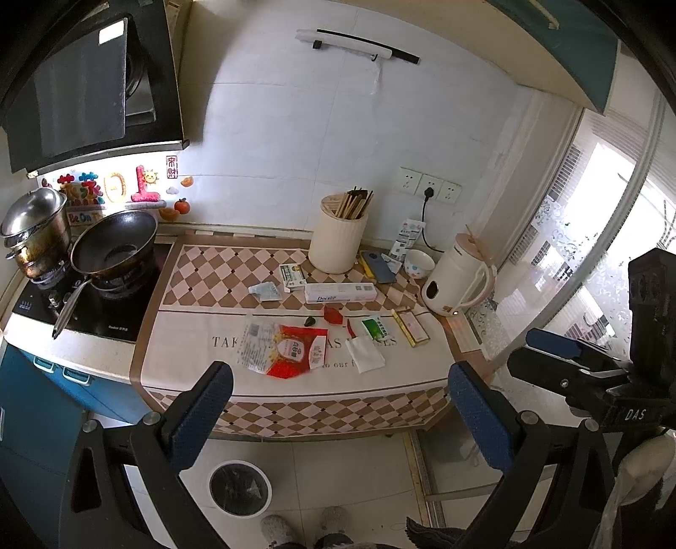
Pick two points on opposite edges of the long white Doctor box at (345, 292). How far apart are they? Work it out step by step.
True size ≈ 21.9 cm
Edges: (304, 294), (377, 291)
Size in the image = √((377 - 304)² + (294 - 291)²) = 73 px
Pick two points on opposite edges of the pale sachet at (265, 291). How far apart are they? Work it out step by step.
True size ≈ 8.9 cm
Edges: (249, 293), (280, 290)
Size in the image = √((280 - 249)² + (293 - 290)²) = 31 px
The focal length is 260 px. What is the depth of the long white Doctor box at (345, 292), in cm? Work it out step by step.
Depth = focal length × true size / size in the image = 260 × 21.9 / 73 = 78.0 cm
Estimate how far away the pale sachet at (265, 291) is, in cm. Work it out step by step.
Depth = focal length × true size / size in the image = 260 × 8.9 / 31 = 74.6 cm
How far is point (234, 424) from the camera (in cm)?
58.7
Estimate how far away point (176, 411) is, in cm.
7.1
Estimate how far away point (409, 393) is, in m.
0.60
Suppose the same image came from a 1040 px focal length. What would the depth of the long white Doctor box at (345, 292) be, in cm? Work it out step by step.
Depth = focal length × true size / size in the image = 1040 × 21.9 / 73 = 312.0 cm
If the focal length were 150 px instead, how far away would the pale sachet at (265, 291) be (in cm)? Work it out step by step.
Depth = focal length × true size / size in the image = 150 × 8.9 / 31 = 43.1 cm
